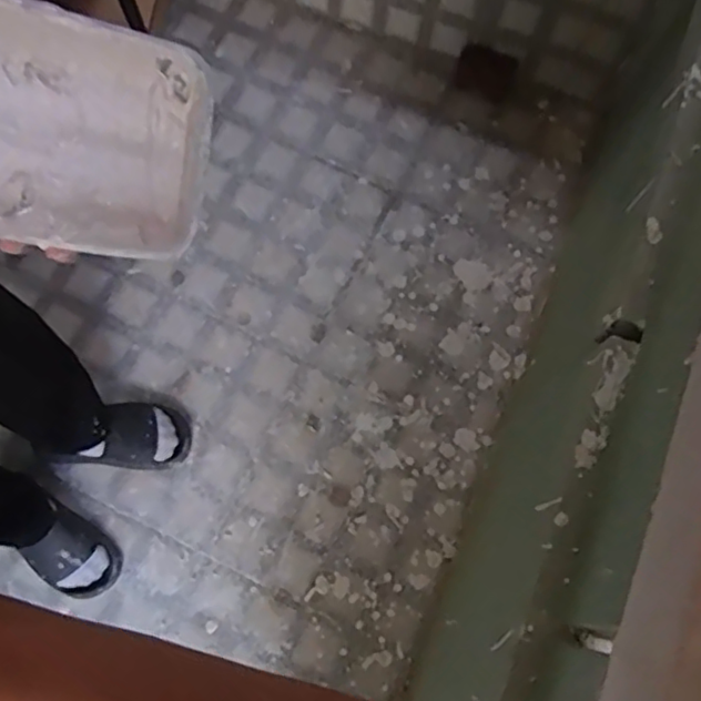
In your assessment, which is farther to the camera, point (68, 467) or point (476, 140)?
point (476, 140)

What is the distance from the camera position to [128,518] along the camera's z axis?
3.903ft

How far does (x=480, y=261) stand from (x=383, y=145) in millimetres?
311

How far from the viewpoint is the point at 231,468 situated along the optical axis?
48.84 inches

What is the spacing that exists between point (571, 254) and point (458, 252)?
21.8 centimetres

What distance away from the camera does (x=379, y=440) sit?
127.3cm

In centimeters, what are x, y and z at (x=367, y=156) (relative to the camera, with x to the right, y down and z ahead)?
(3.1, -38.6, 145.1)

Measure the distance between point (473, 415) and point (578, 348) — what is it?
222 millimetres

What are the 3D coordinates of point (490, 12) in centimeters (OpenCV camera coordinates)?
(25.9, -62.8, 139.1)

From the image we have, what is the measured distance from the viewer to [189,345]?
1306 millimetres

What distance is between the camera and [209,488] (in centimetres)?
122.3

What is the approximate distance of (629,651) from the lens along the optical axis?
438mm

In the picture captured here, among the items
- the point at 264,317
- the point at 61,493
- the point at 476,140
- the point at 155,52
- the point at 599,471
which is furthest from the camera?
the point at 476,140

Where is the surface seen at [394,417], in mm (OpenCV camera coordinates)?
(80, 129, 1290)

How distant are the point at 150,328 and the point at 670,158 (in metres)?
0.893

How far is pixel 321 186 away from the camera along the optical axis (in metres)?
1.432

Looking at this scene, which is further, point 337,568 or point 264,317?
point 264,317

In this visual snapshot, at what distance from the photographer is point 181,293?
4.347ft

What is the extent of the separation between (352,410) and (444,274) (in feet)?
1.093

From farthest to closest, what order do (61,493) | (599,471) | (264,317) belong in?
(264,317) → (61,493) → (599,471)

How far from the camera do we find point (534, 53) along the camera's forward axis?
1.497m

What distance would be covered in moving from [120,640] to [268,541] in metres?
0.945

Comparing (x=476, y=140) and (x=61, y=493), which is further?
(x=476, y=140)
